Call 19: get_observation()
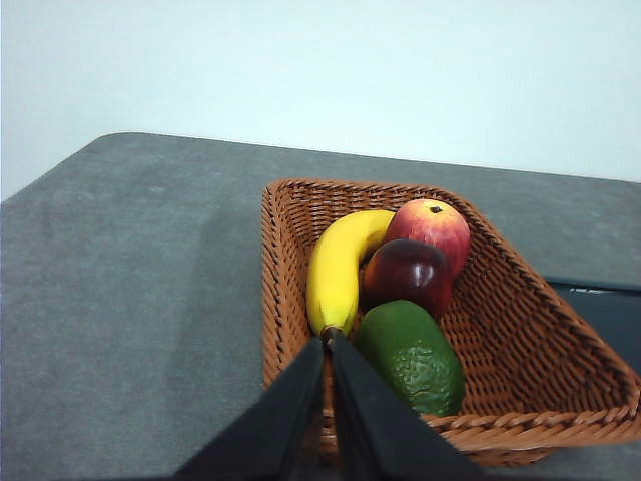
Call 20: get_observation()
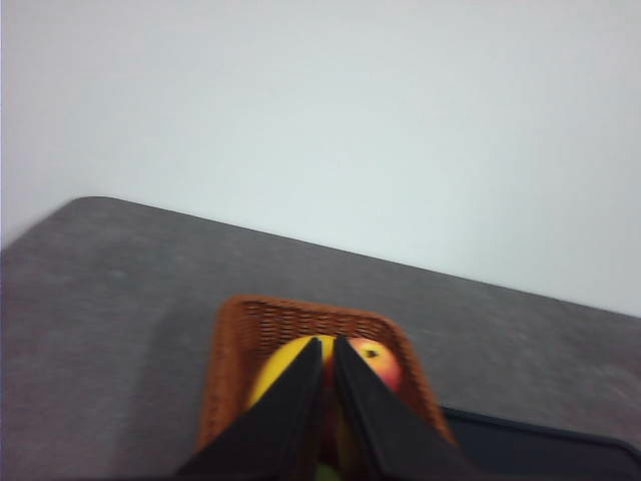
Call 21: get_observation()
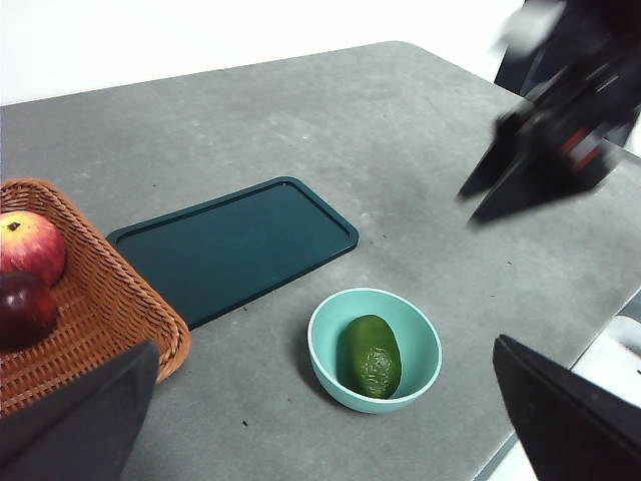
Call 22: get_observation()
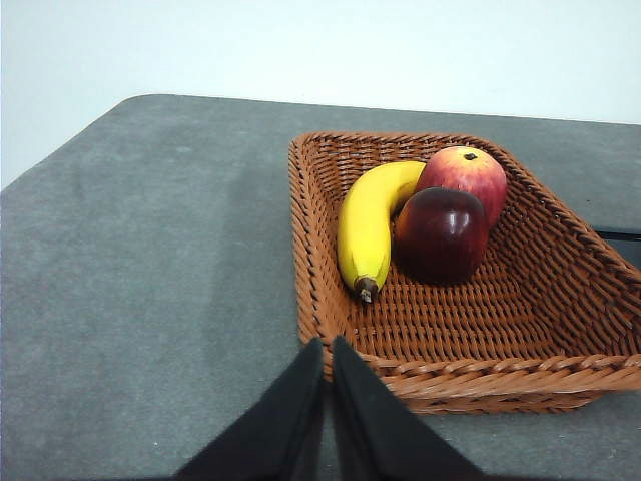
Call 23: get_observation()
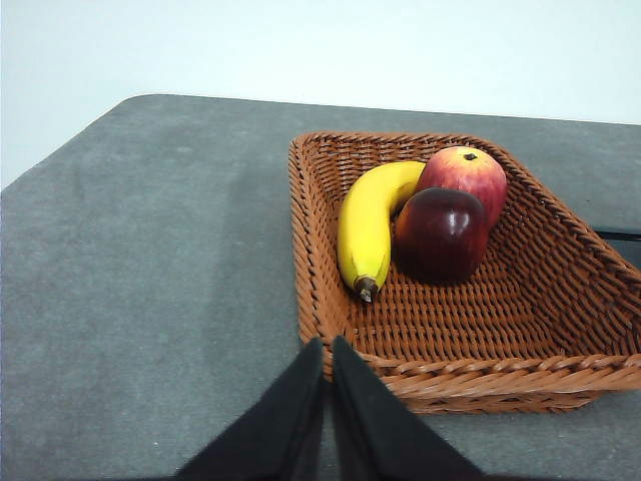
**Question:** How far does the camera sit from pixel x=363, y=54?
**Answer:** Around 67.3 cm.

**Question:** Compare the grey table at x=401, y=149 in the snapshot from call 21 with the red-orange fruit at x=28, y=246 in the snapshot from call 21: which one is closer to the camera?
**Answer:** The nearer one is the red-orange fruit.

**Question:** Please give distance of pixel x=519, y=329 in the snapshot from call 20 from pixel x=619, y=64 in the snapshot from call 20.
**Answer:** That's roughly 42.1 cm.

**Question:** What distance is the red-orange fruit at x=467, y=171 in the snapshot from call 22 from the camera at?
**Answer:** Estimated at 34.1 cm.

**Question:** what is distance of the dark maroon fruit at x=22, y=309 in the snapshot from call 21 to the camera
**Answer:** It's about 36.8 cm away.

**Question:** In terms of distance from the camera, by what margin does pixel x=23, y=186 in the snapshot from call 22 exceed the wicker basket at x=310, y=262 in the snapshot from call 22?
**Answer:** Around 18.5 cm deeper.

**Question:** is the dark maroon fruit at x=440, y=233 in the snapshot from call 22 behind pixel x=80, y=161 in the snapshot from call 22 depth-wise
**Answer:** No.

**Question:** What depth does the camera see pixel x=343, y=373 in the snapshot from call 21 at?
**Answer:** It's 42.0 cm away.

